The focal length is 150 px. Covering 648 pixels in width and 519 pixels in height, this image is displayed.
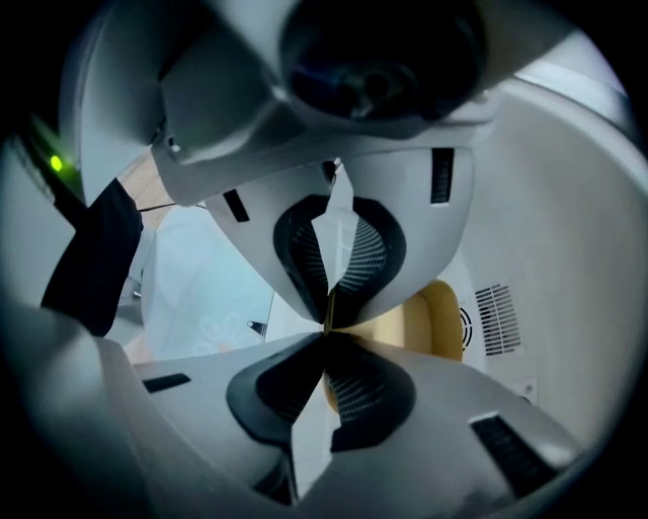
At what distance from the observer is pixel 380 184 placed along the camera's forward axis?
0.158ft

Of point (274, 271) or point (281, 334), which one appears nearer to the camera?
point (274, 271)

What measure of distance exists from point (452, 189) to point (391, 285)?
0.056 m

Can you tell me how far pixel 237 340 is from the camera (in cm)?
30.2

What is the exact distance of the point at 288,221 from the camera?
0.063 metres

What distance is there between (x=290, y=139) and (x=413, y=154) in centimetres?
3.9

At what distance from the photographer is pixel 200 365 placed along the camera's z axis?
3.8 centimetres

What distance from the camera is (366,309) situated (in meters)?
0.099

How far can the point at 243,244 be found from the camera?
7.6 centimetres

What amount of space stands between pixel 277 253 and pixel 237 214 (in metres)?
0.027

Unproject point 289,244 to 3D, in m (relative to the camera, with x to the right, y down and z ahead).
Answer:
(-0.018, -0.006, 0.073)

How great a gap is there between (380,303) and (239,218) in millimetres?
94

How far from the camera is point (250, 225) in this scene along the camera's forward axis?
66mm

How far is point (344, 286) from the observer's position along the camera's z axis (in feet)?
0.357

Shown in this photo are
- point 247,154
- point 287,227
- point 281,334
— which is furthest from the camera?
point 281,334

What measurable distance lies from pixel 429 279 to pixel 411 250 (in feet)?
0.085

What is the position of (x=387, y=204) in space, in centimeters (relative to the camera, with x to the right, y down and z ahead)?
(2.3, -1.9, 5.2)

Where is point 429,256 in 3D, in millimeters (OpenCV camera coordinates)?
(50, 0, 65)

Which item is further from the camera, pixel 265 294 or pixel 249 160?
pixel 265 294

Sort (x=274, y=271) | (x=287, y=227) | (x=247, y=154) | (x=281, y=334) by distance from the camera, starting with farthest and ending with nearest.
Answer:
(x=281, y=334) > (x=274, y=271) > (x=287, y=227) > (x=247, y=154)

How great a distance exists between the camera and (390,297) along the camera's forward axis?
0.290 feet

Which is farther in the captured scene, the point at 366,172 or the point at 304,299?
the point at 304,299

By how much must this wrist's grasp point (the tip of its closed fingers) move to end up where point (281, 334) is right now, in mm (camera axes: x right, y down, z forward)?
(-91, 121, 213)

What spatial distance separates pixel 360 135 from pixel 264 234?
0.183 ft

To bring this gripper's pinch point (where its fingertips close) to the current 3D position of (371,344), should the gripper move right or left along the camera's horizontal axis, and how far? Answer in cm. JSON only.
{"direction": "right", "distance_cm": 3.0}

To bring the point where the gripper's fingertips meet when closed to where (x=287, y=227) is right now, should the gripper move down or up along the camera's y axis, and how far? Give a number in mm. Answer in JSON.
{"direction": "up", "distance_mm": 66}

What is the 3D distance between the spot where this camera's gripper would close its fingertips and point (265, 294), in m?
0.294
